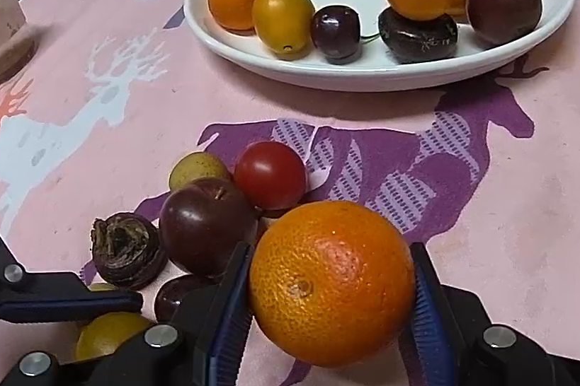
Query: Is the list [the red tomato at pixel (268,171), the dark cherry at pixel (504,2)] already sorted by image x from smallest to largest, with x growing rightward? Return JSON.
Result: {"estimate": "yes"}
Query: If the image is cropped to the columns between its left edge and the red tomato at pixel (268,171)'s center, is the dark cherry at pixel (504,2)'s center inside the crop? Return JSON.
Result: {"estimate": "no"}
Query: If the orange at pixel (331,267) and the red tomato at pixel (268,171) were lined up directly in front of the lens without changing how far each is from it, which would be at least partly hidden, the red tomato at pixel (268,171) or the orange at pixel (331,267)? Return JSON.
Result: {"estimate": "the red tomato"}
